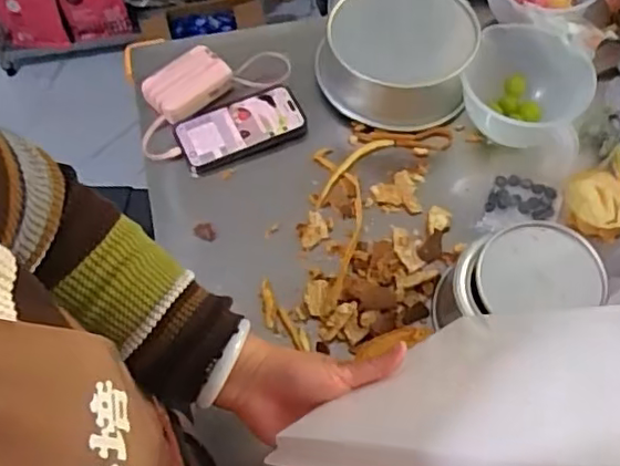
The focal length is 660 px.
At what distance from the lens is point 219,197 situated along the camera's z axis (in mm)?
827

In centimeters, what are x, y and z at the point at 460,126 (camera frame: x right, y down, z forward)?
(19.4, -13.5, 84.8)

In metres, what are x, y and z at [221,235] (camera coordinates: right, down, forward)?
(-0.103, 0.004, 0.795)

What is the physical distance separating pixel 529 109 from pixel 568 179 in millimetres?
106

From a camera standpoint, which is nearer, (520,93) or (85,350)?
(85,350)

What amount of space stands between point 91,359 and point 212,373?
0.16 m

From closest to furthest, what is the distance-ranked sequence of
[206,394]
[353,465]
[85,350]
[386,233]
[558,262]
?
[85,350], [353,465], [206,394], [558,262], [386,233]

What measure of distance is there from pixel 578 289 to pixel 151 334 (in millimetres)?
428

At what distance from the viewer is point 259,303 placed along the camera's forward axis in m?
0.74

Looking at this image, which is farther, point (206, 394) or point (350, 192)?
point (350, 192)

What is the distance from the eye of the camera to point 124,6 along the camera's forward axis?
1785mm

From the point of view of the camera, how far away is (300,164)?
2.727 ft

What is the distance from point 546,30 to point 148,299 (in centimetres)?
58.9

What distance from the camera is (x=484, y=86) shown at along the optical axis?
0.86 m

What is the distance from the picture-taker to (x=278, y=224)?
794mm

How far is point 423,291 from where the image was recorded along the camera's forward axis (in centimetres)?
73.6

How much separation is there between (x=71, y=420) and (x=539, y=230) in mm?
522

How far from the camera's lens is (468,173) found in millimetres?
857

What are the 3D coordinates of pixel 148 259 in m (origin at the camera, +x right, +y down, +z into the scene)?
(-0.120, 0.021, 0.503)

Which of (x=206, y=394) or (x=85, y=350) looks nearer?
(x=85, y=350)

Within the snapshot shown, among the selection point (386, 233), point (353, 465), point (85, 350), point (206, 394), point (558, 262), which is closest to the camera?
point (85, 350)

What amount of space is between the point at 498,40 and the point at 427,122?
0.13m

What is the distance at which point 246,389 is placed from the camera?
19.62 inches
